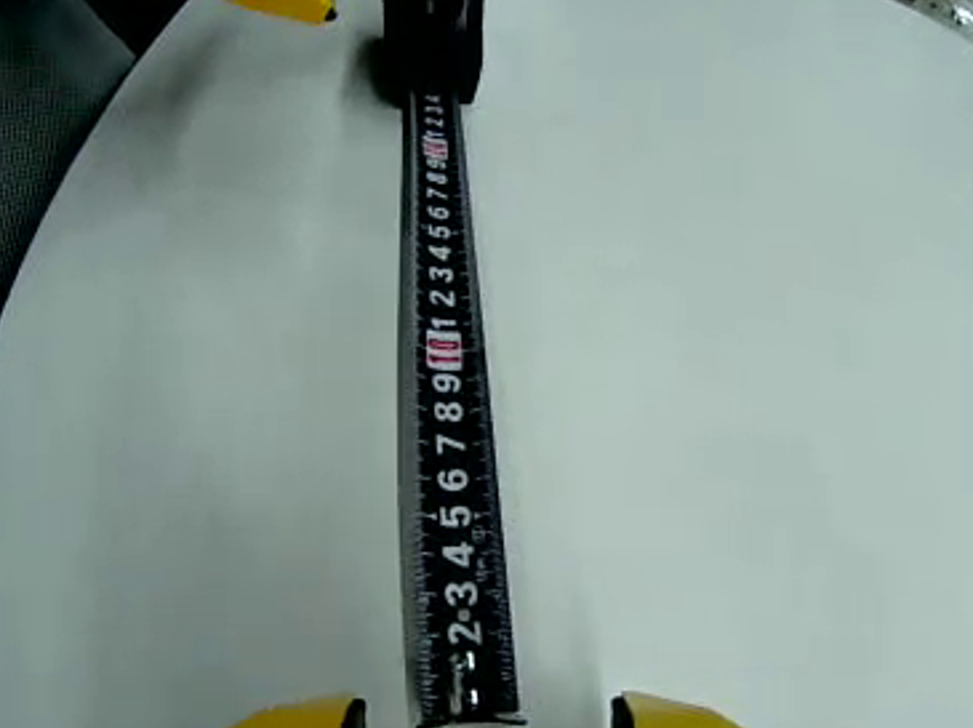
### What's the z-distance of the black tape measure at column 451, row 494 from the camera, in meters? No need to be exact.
0.15

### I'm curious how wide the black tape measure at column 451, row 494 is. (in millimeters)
24

